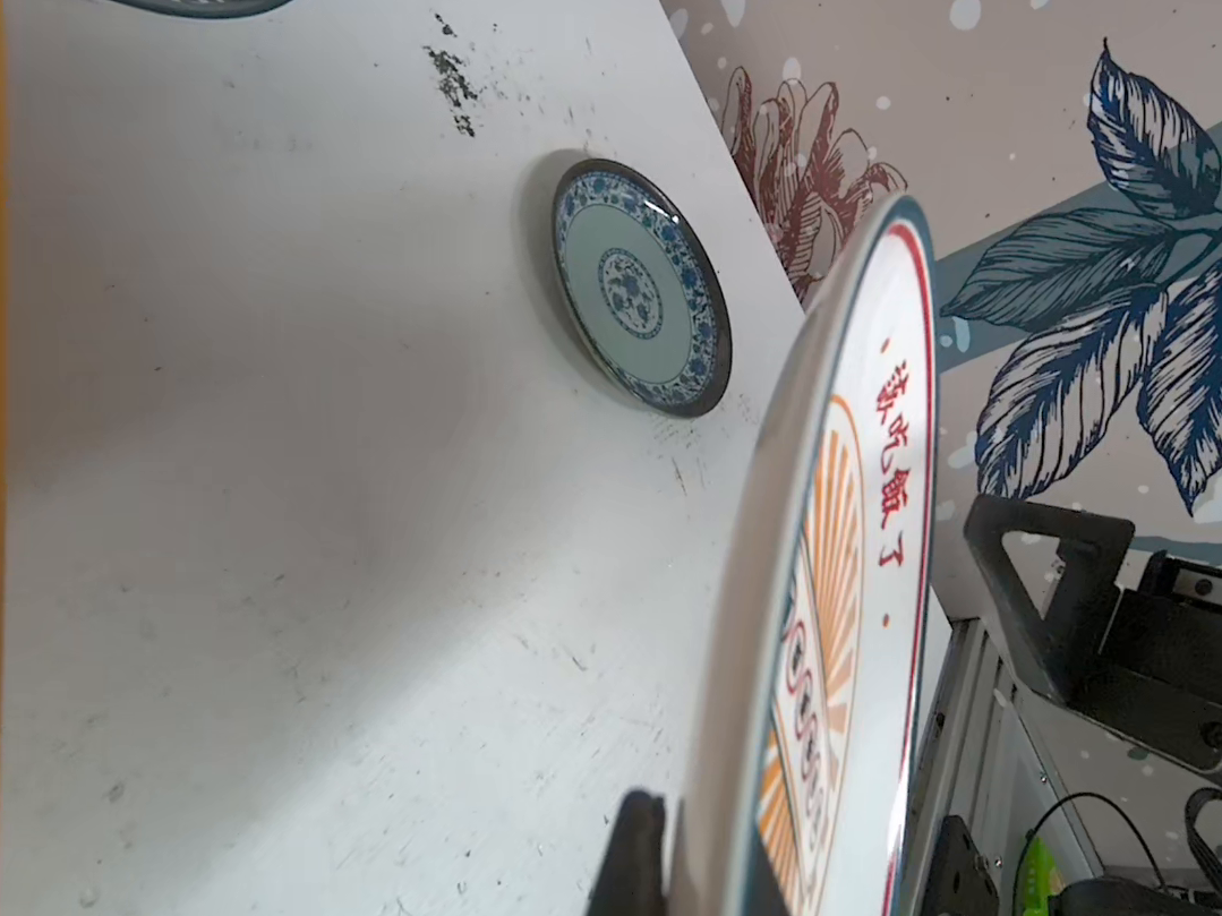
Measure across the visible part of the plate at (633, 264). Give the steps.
True span: about 14.8 cm
Edges: (594, 160), (688, 416)
Apparent span = sqrt((688 - 594)^2 + (416 - 160)^2) = 273 px
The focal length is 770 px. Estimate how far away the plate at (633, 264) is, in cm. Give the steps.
Distance = focal length * true span / apparent span = 770 * 14.8 / 273 = 41.7 cm
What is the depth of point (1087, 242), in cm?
57.7
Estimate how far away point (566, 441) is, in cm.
36.8
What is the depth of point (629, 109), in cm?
52.5
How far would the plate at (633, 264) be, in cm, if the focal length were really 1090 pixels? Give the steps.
Distance = focal length * true span / apparent span = 1090 * 14.8 / 273 = 59.1 cm
